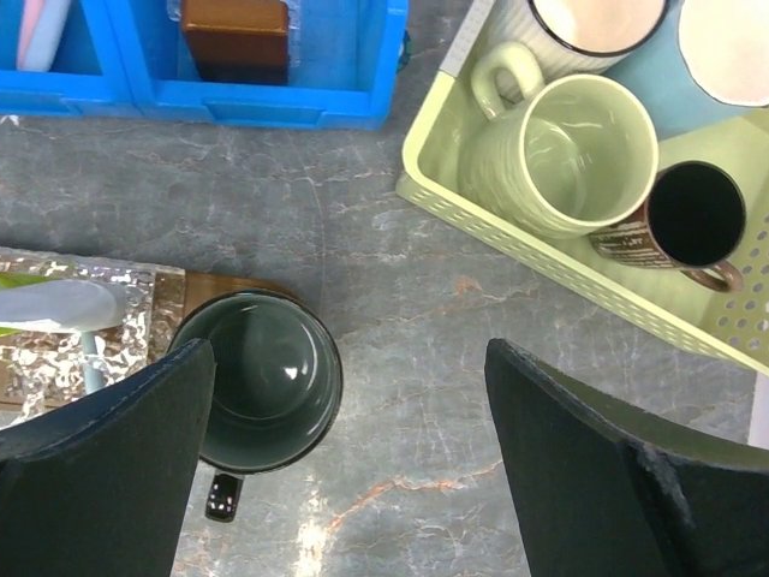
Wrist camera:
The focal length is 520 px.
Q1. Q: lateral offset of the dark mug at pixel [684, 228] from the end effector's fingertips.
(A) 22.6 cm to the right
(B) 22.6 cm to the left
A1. A

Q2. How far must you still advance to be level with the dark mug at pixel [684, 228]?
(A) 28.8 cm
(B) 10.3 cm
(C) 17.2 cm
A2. C

